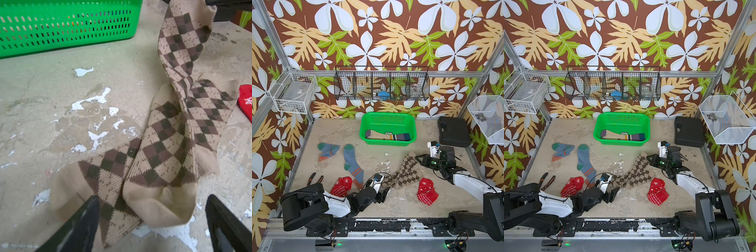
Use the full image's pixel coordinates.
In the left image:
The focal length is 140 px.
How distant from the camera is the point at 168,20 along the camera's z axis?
7.71 inches

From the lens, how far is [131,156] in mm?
159

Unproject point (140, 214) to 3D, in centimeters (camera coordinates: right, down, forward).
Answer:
(1.3, 6.7, 11.6)

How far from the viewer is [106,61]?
270 millimetres

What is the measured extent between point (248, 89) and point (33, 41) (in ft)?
1.22

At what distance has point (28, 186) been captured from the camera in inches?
6.04

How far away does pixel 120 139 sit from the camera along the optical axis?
178 mm

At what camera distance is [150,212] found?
11.1 centimetres

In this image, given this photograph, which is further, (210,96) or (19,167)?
(210,96)

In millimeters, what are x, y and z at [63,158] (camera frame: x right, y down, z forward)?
(-64, 32, 167)

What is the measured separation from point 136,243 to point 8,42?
11.97 inches

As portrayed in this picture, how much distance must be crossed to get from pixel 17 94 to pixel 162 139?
20.3 centimetres

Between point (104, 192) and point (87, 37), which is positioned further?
point (87, 37)

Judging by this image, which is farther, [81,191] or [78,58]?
[78,58]

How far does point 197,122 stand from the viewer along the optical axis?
182mm

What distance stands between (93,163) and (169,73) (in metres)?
0.15

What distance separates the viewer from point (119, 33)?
30.5 centimetres
